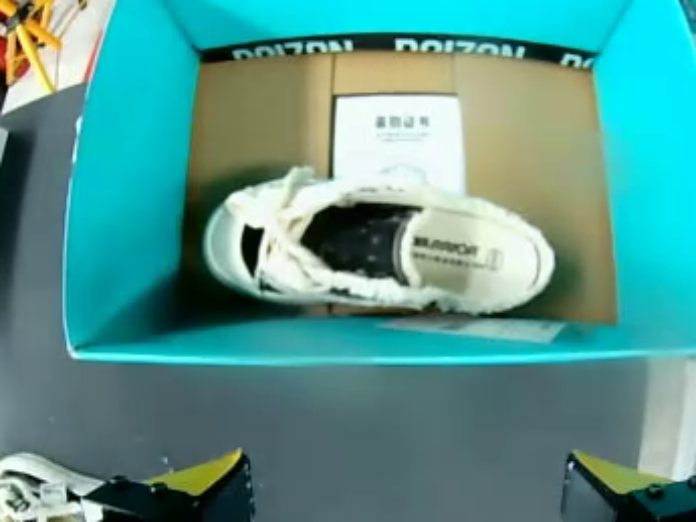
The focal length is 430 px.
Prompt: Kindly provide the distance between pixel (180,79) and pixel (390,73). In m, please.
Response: roughly 0.193 m

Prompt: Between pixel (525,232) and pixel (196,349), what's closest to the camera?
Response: pixel (196,349)

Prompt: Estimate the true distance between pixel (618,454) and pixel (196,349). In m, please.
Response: roughly 0.362 m

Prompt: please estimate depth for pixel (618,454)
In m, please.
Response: roughly 0.303 m

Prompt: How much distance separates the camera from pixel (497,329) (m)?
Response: roughly 0.245 m

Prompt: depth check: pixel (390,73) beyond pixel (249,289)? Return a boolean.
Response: true

